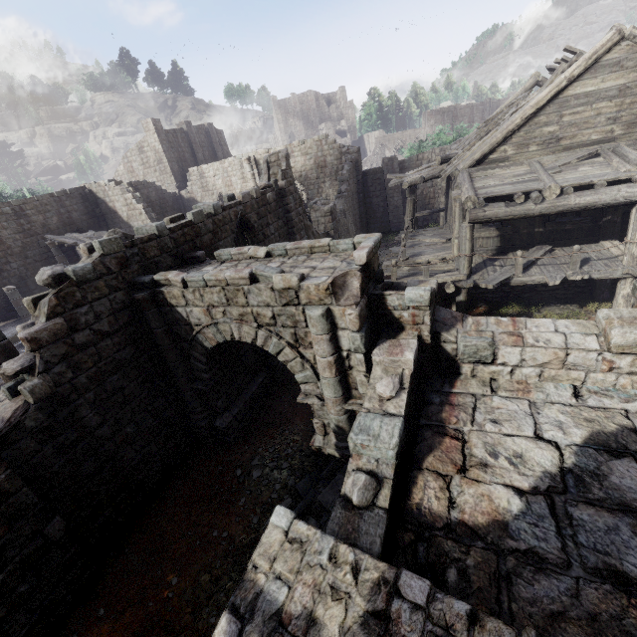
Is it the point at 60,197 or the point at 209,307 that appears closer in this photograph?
the point at 209,307

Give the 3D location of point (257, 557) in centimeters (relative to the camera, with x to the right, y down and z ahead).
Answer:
(-72, 280, 372)

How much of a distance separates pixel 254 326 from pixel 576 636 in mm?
6126

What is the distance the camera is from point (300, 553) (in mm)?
3531

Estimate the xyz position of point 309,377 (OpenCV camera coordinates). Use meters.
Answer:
(-0.21, 1.30, 6.99)

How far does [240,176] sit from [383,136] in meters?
50.1

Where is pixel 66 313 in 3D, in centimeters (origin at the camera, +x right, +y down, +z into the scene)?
(-502, -11, 634)

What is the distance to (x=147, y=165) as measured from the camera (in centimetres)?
3412

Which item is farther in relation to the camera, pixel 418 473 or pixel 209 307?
pixel 209 307

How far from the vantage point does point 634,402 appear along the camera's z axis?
5.41 meters

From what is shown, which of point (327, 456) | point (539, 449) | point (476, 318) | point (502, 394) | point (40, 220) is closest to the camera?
point (539, 449)

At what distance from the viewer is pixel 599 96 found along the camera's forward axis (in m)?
9.93

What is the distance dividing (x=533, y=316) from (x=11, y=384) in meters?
14.9

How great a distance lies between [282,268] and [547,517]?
19.6ft

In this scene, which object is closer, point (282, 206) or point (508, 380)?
point (508, 380)

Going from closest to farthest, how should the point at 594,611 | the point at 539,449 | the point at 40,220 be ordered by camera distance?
the point at 594,611 → the point at 539,449 → the point at 40,220

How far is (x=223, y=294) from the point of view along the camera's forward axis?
676 centimetres

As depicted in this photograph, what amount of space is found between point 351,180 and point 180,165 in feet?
68.0

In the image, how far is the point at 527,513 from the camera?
4.26 metres

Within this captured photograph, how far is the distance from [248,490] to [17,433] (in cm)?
466

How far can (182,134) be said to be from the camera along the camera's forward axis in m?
35.5

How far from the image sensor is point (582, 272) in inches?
386

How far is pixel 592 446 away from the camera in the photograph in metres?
4.88
